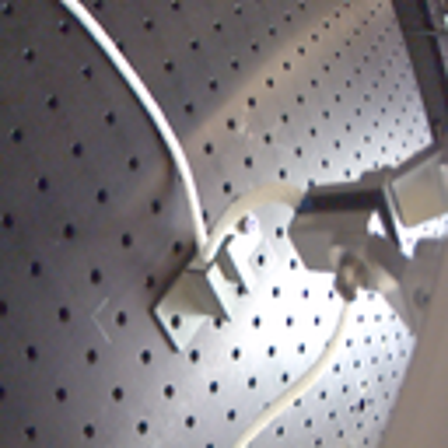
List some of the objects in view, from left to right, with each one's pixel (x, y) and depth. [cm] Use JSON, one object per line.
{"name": "white cable", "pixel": [92, 29], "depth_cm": 19.0}
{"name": "metal bracket", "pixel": [204, 292], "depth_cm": 22.2}

